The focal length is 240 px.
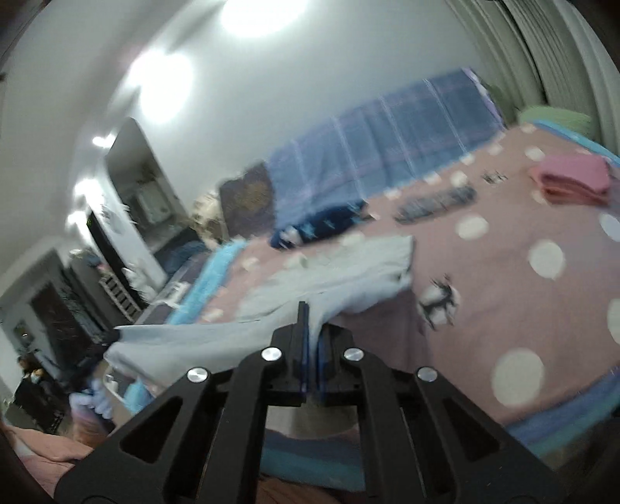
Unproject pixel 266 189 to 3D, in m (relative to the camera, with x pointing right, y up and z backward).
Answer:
(-0.293, 0.372, -1.528)

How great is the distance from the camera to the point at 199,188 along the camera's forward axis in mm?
1890

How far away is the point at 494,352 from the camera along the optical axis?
0.200 meters

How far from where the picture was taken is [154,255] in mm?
2892

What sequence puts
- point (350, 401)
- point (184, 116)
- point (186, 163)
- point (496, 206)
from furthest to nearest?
point (186, 163)
point (184, 116)
point (496, 206)
point (350, 401)

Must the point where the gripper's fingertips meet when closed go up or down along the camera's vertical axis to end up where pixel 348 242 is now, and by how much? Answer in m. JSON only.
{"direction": "up", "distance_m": 0.045}

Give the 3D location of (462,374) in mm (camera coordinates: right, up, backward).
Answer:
(179, -151, -207)

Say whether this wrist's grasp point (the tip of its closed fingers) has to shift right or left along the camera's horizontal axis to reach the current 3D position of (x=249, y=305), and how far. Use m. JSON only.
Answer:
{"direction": "left", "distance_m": 0.166}

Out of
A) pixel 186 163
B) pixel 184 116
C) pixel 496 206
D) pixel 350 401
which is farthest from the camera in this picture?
pixel 186 163

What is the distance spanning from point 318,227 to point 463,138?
0.932 meters

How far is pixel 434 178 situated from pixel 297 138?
0.892 m

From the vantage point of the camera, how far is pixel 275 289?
0.609m

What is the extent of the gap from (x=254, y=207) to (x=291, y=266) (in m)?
0.958

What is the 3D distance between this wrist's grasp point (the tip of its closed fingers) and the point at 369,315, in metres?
0.282

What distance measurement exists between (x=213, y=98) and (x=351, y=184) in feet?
4.255

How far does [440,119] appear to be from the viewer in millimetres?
1005

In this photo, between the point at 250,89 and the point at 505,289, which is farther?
the point at 250,89

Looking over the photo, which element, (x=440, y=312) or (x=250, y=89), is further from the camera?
(x=250, y=89)

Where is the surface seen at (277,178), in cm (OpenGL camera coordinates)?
(-21.7, 43.3, -149.5)

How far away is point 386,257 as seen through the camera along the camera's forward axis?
48.0 centimetres

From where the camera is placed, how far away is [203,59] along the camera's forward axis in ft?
4.357

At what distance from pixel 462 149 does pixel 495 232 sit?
88.8 centimetres

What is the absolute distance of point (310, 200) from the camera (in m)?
1.355

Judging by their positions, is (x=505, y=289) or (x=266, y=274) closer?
(x=505, y=289)

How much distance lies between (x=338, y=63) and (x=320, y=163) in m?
0.715

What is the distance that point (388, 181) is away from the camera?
113.8 centimetres

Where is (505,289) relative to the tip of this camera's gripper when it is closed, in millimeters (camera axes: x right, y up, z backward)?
(282, -27, -126)
